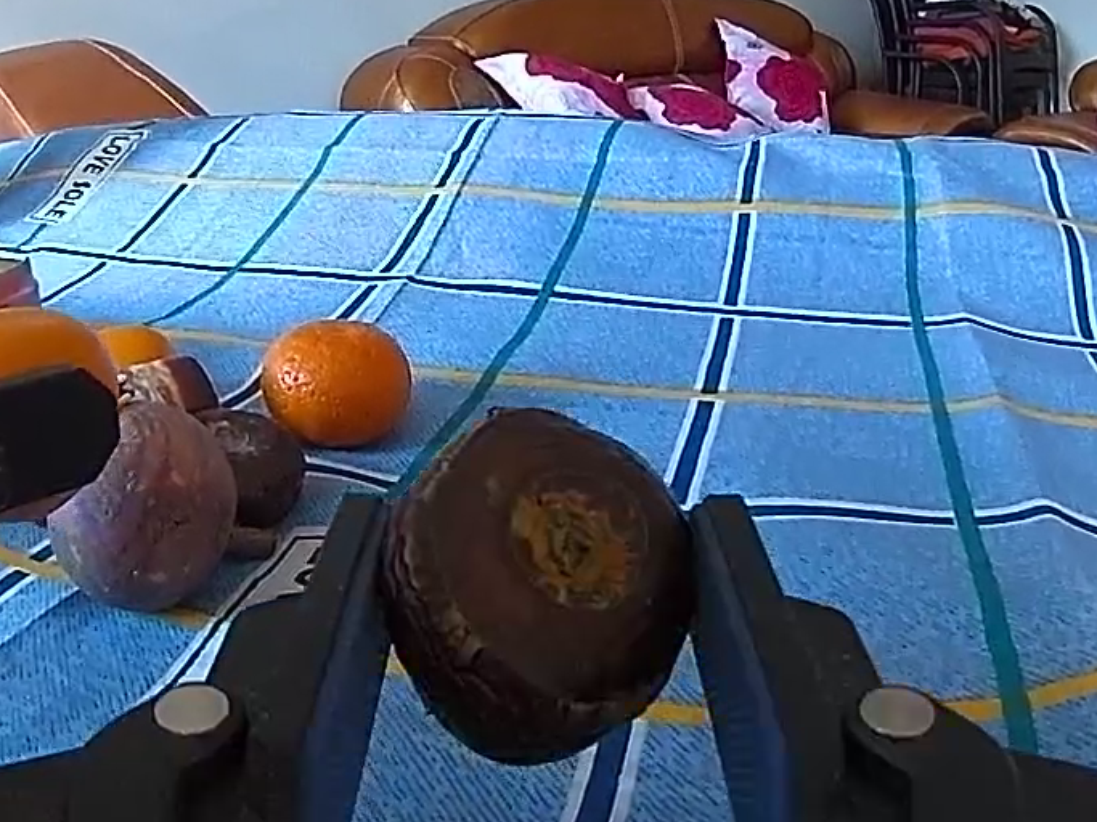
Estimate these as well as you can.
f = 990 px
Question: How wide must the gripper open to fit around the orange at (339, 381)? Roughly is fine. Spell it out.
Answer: Five centimetres.

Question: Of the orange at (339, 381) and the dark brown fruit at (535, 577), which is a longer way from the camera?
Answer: The orange.

